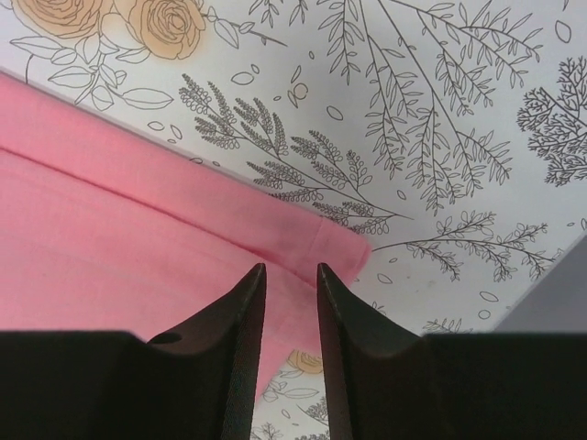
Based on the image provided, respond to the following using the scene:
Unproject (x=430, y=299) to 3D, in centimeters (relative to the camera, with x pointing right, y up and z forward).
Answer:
(7.1, -3.9, 18.5)

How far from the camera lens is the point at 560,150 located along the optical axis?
152mm

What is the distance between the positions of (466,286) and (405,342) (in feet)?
0.423

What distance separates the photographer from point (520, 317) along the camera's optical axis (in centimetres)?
19.0

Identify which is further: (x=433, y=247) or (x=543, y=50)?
(x=433, y=247)

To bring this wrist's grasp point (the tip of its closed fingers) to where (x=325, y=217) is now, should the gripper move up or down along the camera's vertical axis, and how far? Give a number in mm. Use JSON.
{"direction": "up", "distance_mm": 22}

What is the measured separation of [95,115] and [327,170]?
10.1 centimetres

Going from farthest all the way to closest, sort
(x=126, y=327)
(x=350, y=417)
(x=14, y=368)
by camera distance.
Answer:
(x=126, y=327) > (x=350, y=417) > (x=14, y=368)

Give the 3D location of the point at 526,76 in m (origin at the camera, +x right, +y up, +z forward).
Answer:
(0.092, 0.058, 0.141)

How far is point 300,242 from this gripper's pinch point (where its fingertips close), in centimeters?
2.3

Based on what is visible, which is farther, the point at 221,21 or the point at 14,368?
the point at 221,21

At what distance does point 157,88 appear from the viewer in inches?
5.72

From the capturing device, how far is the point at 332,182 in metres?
0.160

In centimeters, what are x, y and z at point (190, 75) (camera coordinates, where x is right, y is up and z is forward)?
(-4.1, 5.9, 14.3)

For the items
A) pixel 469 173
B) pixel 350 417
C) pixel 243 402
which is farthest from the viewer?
pixel 469 173

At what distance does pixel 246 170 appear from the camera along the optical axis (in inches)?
6.25

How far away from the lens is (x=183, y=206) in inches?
6.44

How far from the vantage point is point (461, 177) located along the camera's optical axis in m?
0.158

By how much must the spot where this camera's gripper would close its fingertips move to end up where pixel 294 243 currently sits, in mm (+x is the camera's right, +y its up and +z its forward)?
(2, 10, 20)

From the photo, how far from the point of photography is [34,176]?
158 millimetres

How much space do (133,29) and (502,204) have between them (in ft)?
0.563

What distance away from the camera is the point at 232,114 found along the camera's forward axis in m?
0.149

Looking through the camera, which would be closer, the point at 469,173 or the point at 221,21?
the point at 221,21

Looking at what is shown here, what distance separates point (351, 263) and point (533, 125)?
0.319 ft

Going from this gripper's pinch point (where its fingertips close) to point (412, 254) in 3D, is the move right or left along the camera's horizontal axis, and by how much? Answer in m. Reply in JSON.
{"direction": "right", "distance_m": 0.059}

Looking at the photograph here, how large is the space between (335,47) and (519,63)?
0.237 ft

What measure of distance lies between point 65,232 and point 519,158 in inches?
8.18
